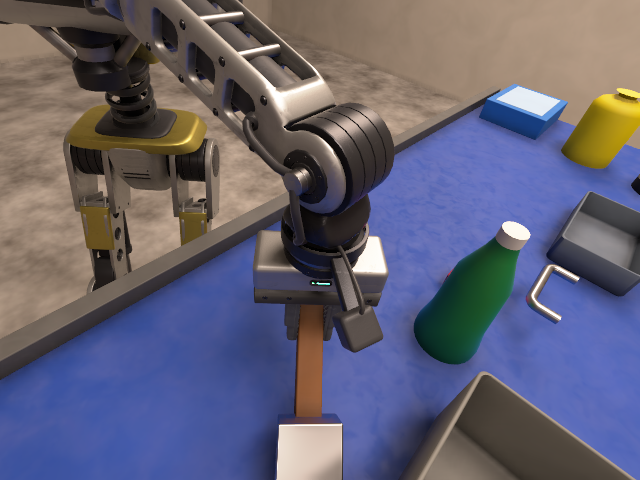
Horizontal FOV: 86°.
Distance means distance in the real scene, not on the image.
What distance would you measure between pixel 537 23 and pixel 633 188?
286.7cm

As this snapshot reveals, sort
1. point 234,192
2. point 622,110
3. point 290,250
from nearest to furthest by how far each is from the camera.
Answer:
point 290,250 → point 622,110 → point 234,192

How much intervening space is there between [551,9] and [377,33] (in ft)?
5.637

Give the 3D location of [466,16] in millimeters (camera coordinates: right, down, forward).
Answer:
(1384, -2112, 3225)

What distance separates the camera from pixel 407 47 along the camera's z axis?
3.733m

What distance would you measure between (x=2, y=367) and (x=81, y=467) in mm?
149

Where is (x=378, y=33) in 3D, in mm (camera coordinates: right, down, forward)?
(665, -2349, 3882)

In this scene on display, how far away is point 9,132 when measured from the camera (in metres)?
2.302

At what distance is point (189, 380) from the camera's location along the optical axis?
408 millimetres

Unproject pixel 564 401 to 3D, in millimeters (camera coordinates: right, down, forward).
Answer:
(315, 208, 439)

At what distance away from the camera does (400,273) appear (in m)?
0.568

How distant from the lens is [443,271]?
0.582 m

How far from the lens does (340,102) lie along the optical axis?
326.3 centimetres

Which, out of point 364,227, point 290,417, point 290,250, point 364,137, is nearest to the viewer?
point 364,137

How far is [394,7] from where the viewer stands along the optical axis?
3633 mm

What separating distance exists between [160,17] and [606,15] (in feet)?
11.957

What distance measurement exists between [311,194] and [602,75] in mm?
3682

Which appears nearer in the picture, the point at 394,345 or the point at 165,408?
the point at 165,408

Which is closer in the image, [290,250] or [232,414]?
[290,250]

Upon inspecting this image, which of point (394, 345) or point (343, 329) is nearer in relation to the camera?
point (343, 329)

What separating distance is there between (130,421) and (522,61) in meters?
3.853

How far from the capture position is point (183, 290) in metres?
0.498

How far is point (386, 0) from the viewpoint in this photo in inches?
143.93
